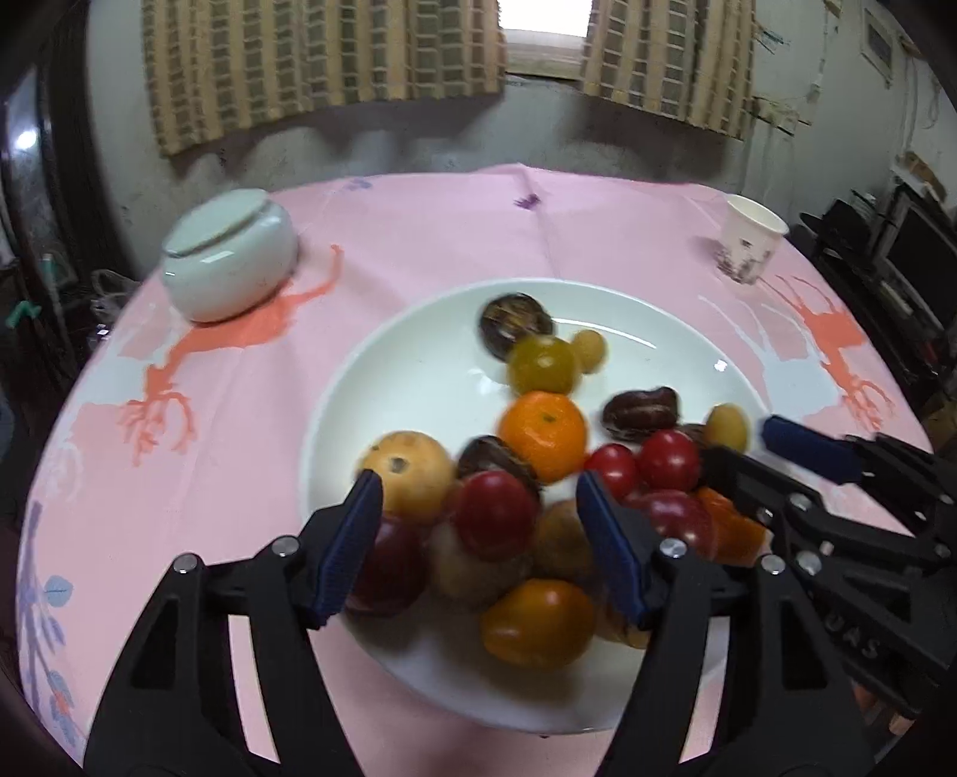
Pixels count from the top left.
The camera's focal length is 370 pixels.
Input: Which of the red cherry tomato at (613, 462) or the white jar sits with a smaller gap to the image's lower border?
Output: the red cherry tomato
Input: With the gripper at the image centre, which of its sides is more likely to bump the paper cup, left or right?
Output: right
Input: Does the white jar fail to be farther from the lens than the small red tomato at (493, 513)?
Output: no
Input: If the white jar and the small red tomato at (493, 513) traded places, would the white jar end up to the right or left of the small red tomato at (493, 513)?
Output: right
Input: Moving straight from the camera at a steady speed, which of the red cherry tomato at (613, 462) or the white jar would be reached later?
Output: the white jar
